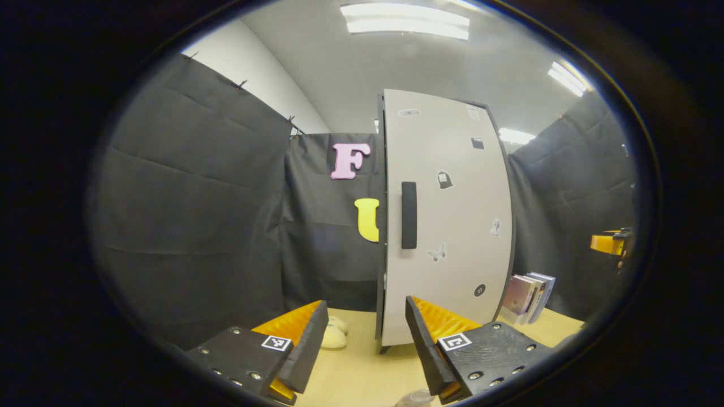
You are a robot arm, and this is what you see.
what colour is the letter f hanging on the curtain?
it's pink.

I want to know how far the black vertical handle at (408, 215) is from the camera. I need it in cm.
29.4

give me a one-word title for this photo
gripper

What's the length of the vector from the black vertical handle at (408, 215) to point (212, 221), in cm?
94.8

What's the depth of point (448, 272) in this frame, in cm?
28.8

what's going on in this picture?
a gripper with two jaws is facing a tall pale door or cabinet on a light wooden surface, with dark curtains, big letters and some books around it.

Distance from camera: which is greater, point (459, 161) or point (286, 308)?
point (286, 308)

